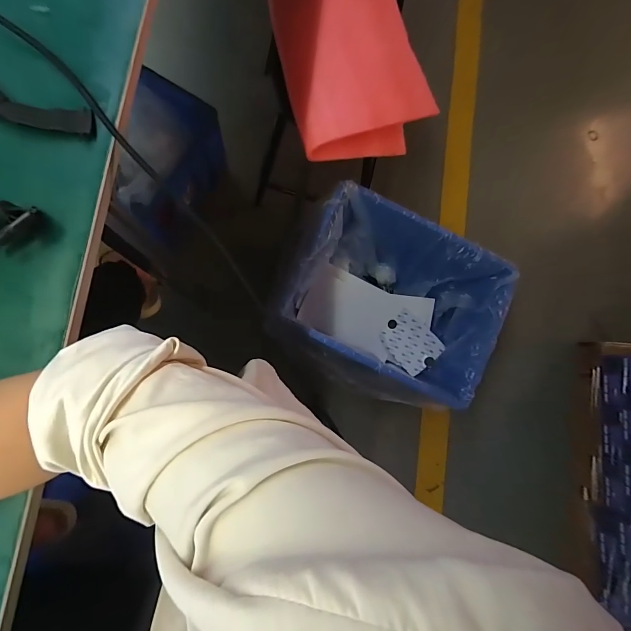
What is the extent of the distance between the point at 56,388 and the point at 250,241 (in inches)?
51.26

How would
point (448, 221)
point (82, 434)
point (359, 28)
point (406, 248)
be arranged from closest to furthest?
point (82, 434) → point (359, 28) → point (406, 248) → point (448, 221)

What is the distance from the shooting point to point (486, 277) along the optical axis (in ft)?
3.36

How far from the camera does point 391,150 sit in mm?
792

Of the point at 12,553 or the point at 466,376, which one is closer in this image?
the point at 12,553

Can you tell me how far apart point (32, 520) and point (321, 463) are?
24.1 centimetres

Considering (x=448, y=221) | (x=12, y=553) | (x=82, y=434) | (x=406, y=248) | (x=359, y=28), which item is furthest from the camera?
(x=448, y=221)

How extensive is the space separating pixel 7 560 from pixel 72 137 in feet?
1.03

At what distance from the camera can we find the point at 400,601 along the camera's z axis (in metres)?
0.10

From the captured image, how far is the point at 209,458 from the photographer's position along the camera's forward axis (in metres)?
0.16

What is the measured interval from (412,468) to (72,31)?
4.249 ft

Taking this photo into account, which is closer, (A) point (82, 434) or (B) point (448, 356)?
(A) point (82, 434)

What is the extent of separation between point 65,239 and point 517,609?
0.33 metres

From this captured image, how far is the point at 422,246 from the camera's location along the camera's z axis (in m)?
1.05

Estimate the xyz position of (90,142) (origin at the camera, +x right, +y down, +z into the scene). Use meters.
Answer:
(-0.181, -0.140, 0.285)

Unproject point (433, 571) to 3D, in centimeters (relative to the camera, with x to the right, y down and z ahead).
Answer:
(3.4, 7.4, 10.2)

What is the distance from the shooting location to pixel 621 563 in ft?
3.67

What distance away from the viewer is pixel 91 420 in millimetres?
194

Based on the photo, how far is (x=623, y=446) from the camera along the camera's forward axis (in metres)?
1.19

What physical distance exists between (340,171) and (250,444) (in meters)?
1.11

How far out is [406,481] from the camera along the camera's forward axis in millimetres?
1204

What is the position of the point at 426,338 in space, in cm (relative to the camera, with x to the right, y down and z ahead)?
(33.8, 7.1, 108.2)
